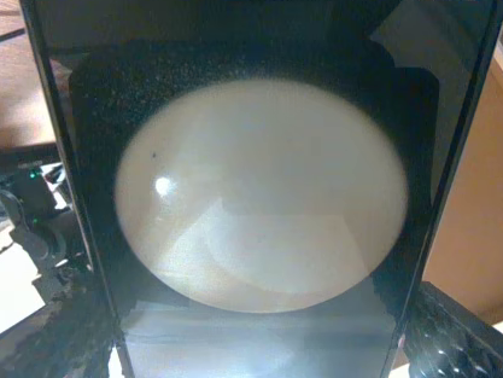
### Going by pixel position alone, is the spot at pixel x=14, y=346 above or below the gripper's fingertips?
Below

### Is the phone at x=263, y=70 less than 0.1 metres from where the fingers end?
Yes

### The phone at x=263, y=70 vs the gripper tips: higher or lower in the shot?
Higher

